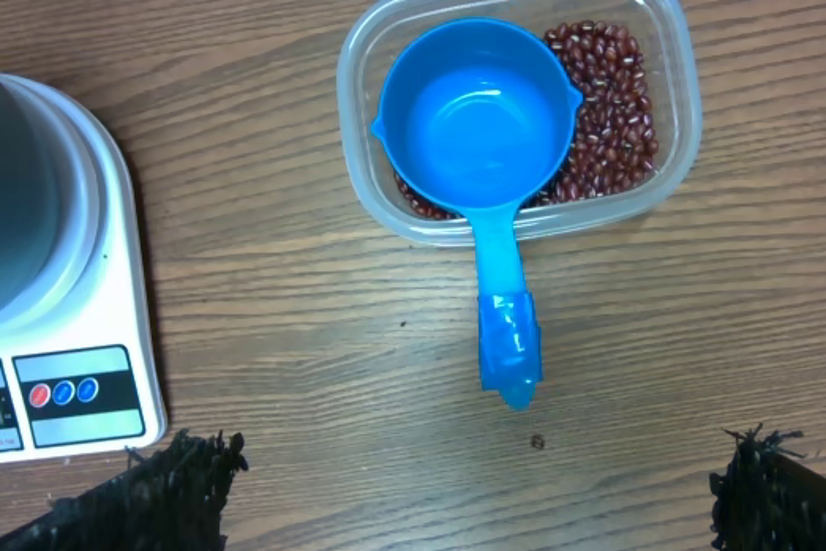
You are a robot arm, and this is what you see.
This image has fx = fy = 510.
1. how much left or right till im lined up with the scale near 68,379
Left: 23.7 centimetres.
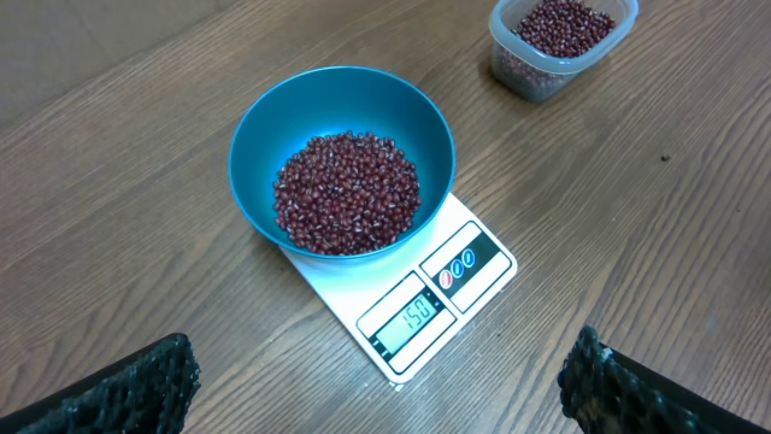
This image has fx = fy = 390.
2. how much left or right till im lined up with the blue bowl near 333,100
Left: 4.9 centimetres.
